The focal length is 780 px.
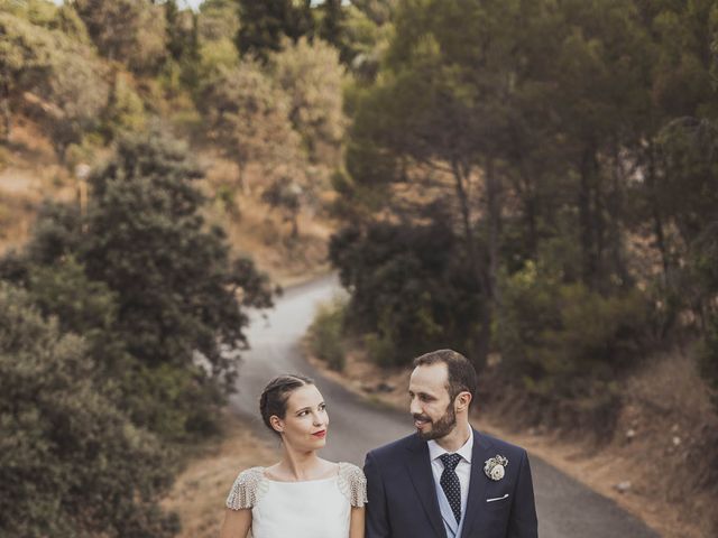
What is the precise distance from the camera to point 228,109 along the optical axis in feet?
155

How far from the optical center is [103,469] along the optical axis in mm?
13562

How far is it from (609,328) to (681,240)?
3423 mm

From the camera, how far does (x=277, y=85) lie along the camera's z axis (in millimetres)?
49844

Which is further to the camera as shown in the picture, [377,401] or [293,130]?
[293,130]

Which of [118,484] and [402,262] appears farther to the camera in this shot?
[402,262]

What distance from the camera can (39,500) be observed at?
500 inches

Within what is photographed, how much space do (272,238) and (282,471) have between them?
45.7 m

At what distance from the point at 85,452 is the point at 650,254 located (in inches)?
612

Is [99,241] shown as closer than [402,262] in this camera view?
Yes

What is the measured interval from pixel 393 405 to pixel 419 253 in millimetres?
5391

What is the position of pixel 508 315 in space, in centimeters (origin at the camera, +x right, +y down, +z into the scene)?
(412, 128, 2134)

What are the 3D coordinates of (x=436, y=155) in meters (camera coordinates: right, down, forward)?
(2.36, -3.44, 23.45)

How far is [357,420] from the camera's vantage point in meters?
22.8

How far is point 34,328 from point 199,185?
31.2 feet

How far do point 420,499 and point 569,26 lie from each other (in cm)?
1831

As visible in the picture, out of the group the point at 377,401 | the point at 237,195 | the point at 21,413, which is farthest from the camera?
the point at 237,195

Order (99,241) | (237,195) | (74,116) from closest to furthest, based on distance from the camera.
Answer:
1. (99,241)
2. (74,116)
3. (237,195)

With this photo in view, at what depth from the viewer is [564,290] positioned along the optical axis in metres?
19.4

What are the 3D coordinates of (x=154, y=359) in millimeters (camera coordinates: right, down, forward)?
(-5746, 2534, 21766)

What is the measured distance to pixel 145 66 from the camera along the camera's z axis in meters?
50.2

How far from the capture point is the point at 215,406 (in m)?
24.8

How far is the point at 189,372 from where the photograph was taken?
71.9 ft
